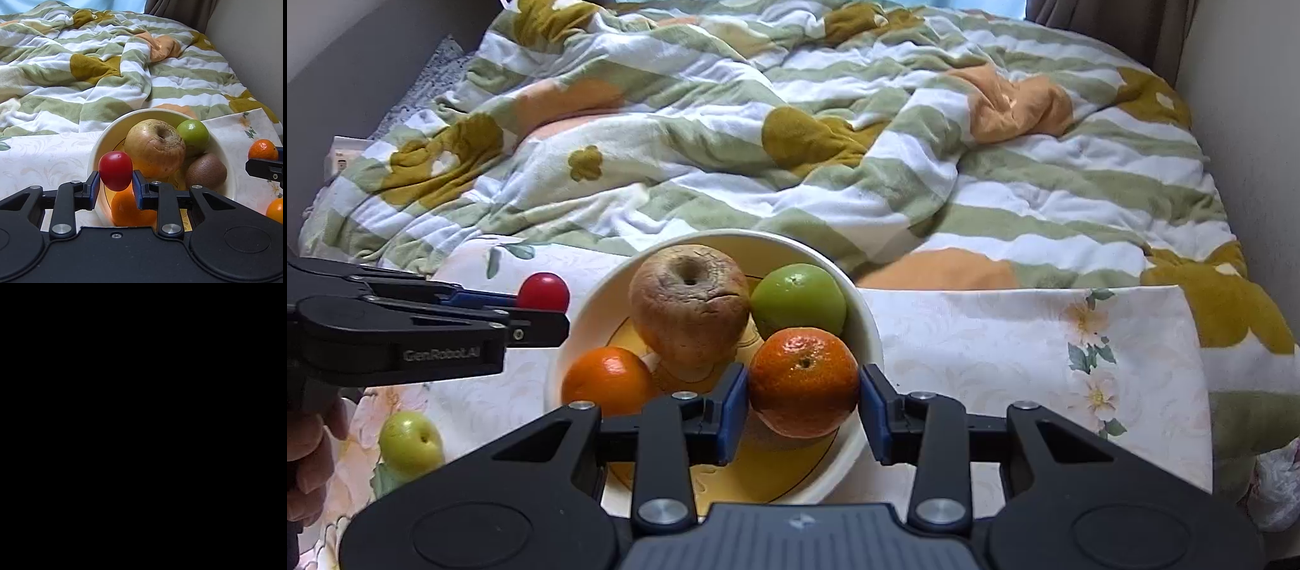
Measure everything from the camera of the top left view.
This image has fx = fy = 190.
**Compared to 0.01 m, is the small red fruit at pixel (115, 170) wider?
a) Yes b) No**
a

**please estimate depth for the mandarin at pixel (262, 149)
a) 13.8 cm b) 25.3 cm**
a

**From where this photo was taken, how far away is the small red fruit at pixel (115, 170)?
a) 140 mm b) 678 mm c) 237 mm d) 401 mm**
a

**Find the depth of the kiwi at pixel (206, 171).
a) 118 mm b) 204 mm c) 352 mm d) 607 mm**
b

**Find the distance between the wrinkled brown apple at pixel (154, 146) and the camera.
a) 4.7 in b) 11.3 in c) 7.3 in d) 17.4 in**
c

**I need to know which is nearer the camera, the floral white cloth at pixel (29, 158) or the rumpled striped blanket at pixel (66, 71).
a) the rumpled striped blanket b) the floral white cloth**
b

